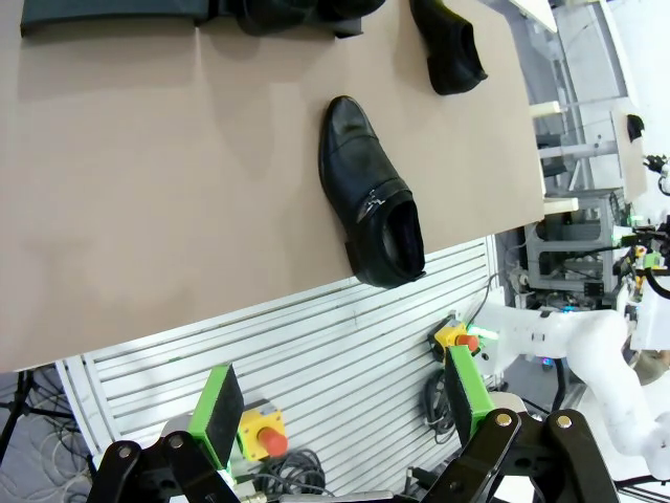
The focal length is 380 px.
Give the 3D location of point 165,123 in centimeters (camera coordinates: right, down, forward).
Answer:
(-19.7, -15.3, 38.6)

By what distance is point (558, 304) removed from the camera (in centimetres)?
250.8

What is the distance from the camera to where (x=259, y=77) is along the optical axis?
1.482 feet

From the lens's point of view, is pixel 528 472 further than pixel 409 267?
No

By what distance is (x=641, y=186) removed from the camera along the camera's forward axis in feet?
6.457

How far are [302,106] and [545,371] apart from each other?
10.635ft

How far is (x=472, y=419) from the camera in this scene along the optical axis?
4.14 inches

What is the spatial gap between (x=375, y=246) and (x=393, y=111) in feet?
0.842

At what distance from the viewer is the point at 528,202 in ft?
2.900

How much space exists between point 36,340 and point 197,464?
1.145ft

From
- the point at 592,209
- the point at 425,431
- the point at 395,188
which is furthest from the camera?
the point at 592,209

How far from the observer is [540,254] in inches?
96.82

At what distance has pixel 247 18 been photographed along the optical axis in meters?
0.342

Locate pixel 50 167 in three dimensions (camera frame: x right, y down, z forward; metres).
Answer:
(-0.302, -0.095, 0.310)

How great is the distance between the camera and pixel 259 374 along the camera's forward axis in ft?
2.008

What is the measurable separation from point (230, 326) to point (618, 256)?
245.0cm

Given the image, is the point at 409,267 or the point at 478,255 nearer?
the point at 409,267
